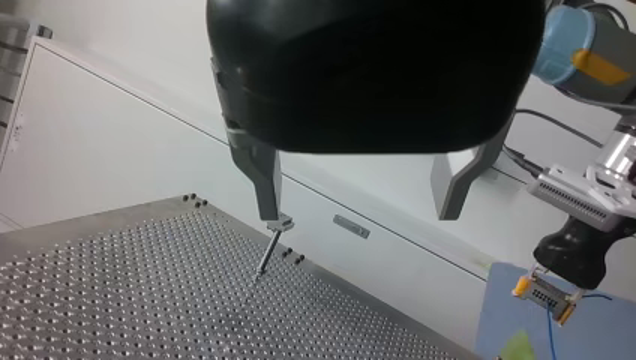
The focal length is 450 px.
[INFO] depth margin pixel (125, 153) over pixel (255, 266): 0.77 metres.
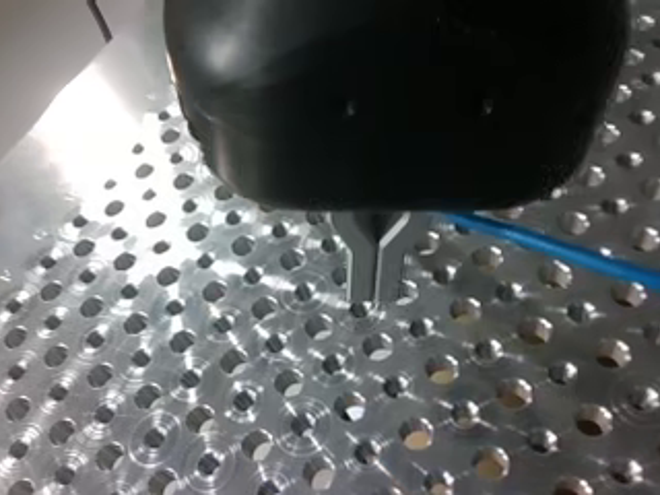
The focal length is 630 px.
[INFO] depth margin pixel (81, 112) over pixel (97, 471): 0.10 metres.
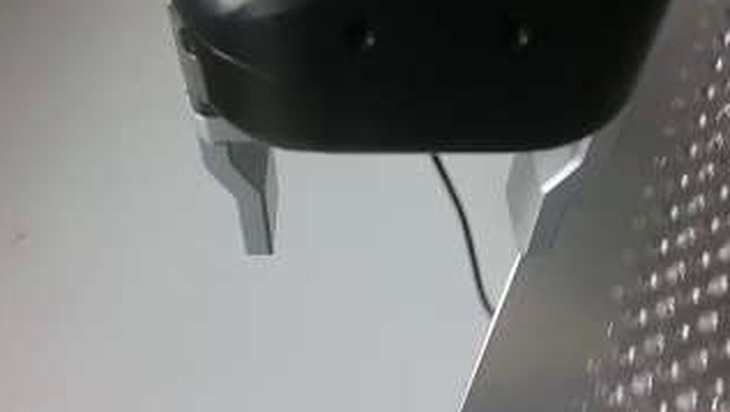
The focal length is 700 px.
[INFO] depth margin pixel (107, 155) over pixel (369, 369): 0.24 metres.
